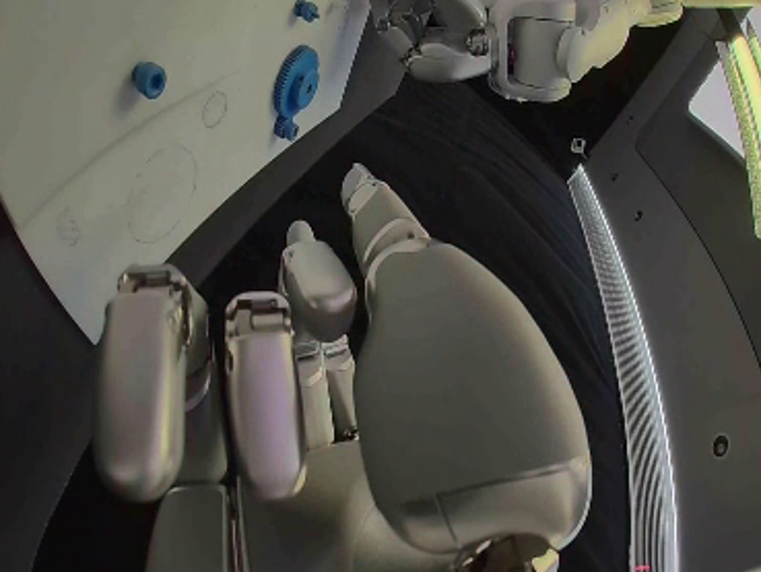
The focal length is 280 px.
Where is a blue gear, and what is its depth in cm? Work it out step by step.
Location: (298, 79)
Edges: (288, 119), (306, 47)
Size in pixels = √((306 - 288)² + (119 - 47)²) = 74 px
True size ≈ 5.9 cm
Depth = focal length × true size / size in pixels = 280 × 5.9 / 74 = 22.3 cm
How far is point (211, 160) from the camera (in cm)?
19.3
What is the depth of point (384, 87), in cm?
60.1
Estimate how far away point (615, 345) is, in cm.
126.7
